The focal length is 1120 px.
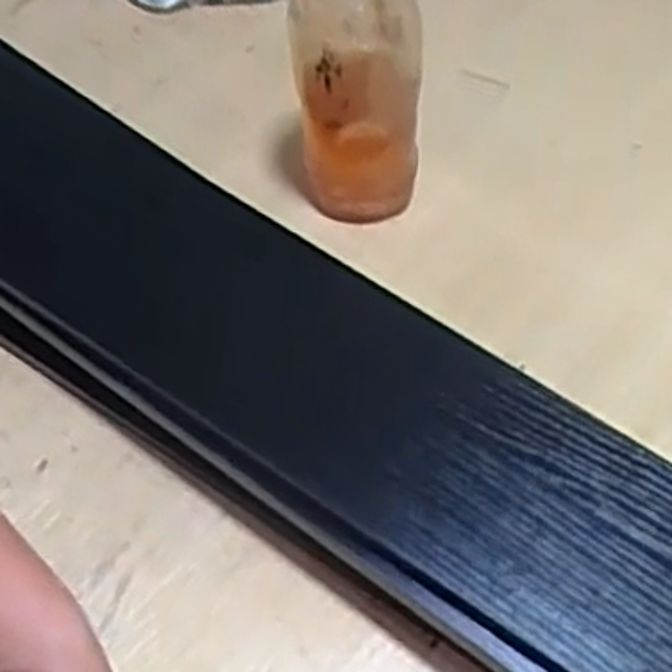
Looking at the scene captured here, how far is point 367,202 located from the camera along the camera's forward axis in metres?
0.692

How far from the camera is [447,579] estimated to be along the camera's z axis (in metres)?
0.501

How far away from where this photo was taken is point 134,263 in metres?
0.626

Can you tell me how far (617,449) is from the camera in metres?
0.537

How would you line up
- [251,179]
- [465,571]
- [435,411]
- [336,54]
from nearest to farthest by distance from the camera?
[465,571] → [435,411] → [336,54] → [251,179]

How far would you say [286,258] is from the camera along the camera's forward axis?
630 millimetres

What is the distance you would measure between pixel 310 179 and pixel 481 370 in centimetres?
20.0

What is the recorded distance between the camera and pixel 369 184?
66.4 centimetres

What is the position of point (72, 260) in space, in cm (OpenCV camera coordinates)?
(-14.1, -4.0, 62.1)

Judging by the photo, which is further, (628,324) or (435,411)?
(628,324)

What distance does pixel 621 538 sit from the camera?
51.0 centimetres

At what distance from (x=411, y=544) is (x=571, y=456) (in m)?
0.091

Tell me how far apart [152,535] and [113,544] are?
21 millimetres

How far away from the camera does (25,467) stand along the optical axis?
24.05 inches

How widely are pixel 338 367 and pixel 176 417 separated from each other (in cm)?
8.8

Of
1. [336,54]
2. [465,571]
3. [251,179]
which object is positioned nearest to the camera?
[465,571]

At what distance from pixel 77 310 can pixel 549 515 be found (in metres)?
0.265

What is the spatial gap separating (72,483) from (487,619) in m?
0.242

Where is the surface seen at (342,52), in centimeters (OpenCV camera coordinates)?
(0.4, -15.5, 62.8)

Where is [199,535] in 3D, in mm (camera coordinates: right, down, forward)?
(-71, 104, 587)

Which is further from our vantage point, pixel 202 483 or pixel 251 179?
pixel 251 179

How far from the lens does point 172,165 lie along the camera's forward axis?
26.68 inches

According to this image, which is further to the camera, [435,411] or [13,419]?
[13,419]
